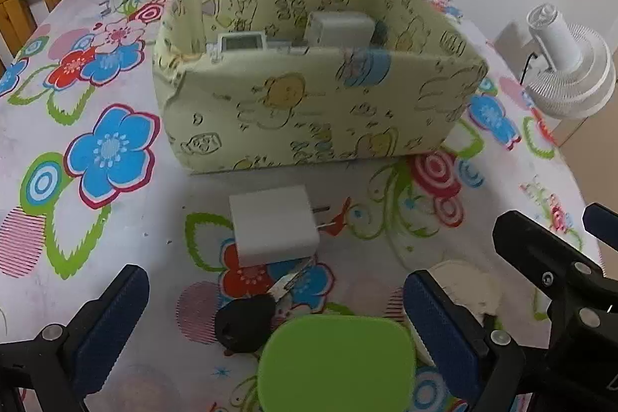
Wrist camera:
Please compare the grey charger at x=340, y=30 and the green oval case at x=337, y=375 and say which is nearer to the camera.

the green oval case

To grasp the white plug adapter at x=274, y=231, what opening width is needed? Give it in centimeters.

Somewhere near 4.6 centimeters.

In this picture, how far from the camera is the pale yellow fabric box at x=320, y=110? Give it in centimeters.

About 16.1 centimeters.

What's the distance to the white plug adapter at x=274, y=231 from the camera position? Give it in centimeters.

I'd estimate 16.6 centimeters.

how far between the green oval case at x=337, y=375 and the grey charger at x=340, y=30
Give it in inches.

Approximately 10.0 inches.

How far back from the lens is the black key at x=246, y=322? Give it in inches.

The camera is 6.3 inches from the black key at x=246, y=322.

